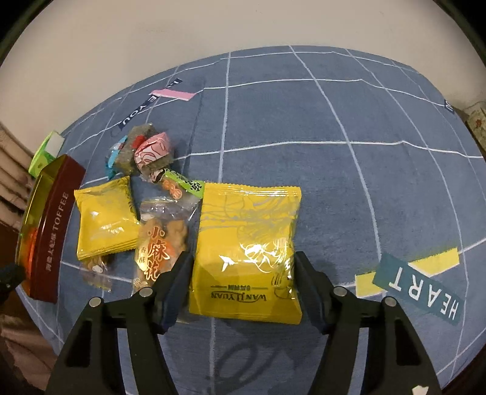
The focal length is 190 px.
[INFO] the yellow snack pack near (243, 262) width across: 59 millimeters.
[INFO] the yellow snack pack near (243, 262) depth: 106 millimeters.
